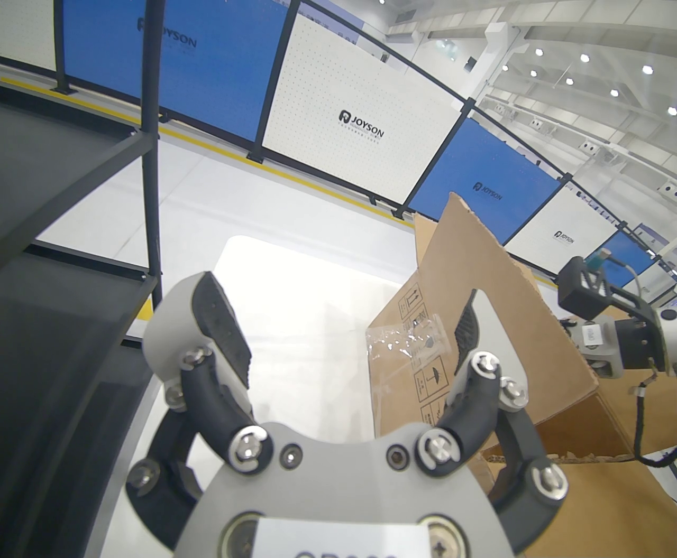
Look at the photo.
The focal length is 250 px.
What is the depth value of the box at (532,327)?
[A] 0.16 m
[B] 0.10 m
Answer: A
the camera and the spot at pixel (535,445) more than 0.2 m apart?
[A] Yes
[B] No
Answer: B
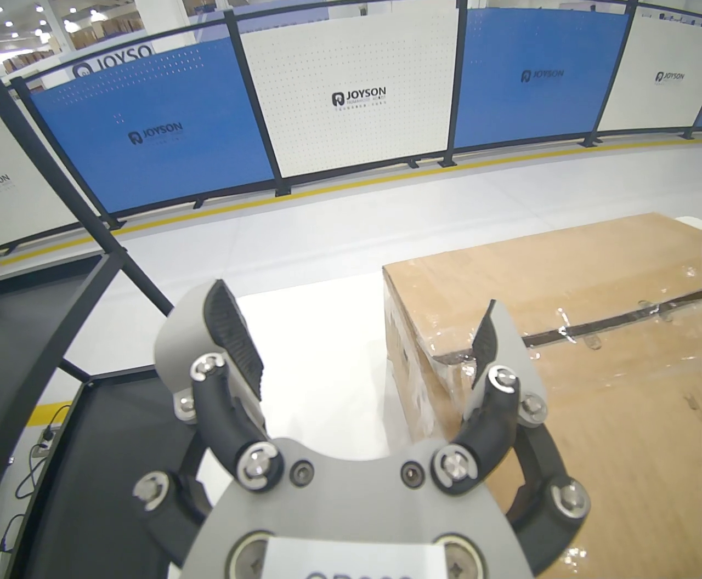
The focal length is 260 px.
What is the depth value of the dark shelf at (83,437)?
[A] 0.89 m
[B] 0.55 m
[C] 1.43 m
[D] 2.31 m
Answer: B
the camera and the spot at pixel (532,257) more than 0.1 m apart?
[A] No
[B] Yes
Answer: B
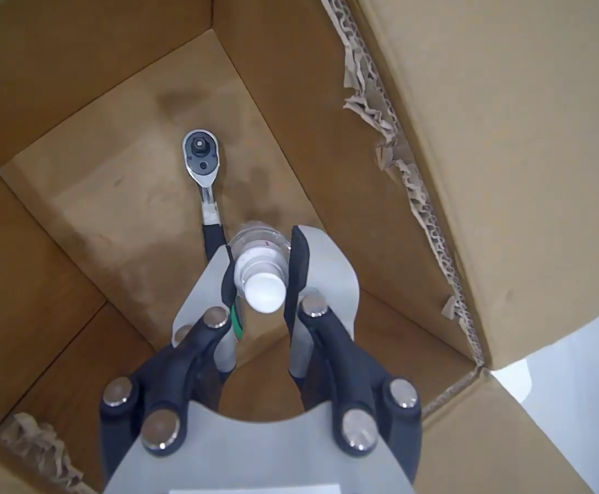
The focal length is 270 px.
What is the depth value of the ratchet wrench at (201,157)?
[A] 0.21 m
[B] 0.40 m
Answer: A
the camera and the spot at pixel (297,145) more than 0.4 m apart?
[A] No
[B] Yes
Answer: A
